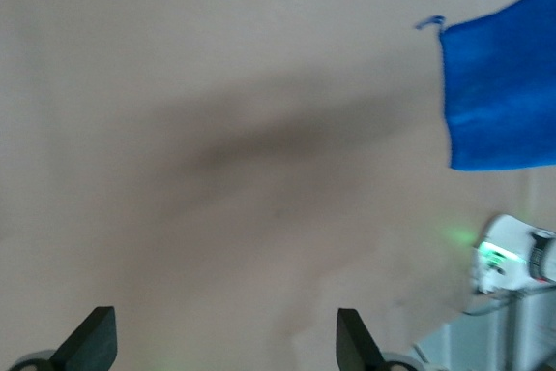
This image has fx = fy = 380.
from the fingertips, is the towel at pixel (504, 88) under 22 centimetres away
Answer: no
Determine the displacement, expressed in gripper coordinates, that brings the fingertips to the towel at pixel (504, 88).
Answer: right 23.4 centimetres, then up 13.6 centimetres, then forward 17.5 centimetres
